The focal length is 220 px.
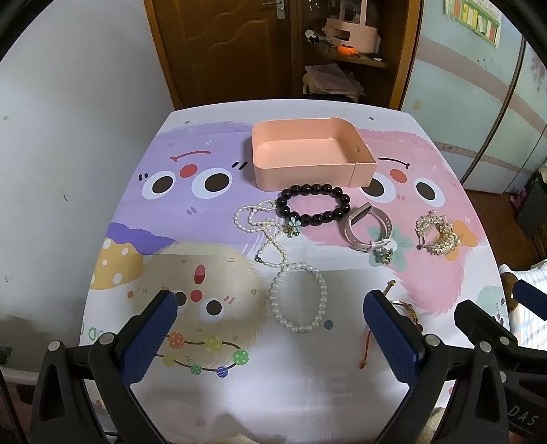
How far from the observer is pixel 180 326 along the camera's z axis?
22.3 cm

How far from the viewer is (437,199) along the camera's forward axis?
1.061 ft

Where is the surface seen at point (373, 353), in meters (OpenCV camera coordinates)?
(0.114, 0.148, 0.199)

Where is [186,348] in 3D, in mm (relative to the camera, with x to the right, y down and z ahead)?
(-100, 144, 209)

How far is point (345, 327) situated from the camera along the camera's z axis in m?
0.220

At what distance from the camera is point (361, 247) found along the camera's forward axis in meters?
0.275

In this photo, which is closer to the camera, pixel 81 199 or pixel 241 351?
pixel 241 351

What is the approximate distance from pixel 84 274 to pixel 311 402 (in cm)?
87.4

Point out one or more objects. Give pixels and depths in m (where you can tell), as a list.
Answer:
- empty pink box [307,155]: 0.378 m
- black bead bracelet [313,205]
- white wall [72,130]
- gold hair comb [436,234]: 0.283 m
- pearl necklace [298,298]
- cartoon-print cloth [198,187]: 0.344 m

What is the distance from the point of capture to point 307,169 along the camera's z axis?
30.7cm

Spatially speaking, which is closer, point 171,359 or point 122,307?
point 171,359

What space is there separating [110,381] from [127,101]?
1.247 m

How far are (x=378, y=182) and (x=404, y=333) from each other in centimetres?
32.6

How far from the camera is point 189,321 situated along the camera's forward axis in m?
0.227

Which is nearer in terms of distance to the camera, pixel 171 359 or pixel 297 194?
pixel 171 359

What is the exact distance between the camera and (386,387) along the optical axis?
0.173 m

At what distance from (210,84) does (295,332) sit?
1581 millimetres

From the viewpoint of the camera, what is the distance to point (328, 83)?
100.3 centimetres
